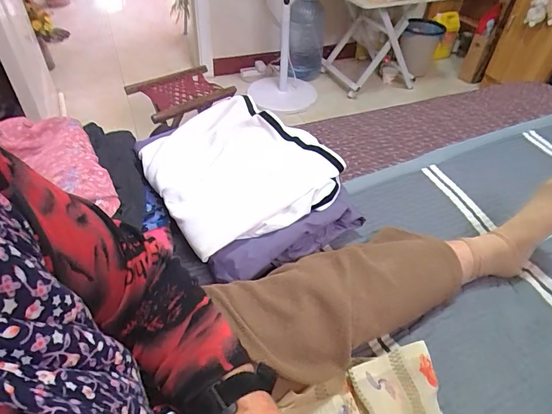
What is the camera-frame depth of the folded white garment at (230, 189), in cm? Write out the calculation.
Edges: (185, 239), (332, 150)
Actual size across the line of sight ≈ 31.3 cm
Size in the image = sqrt((332 - 185)^2 + (239 - 150)^2) = 172 px
Focal length ≈ 390 px
Distance from the camera = focal length * actual size / size in the image = 390 * 31.3 / 172 = 71.0 cm
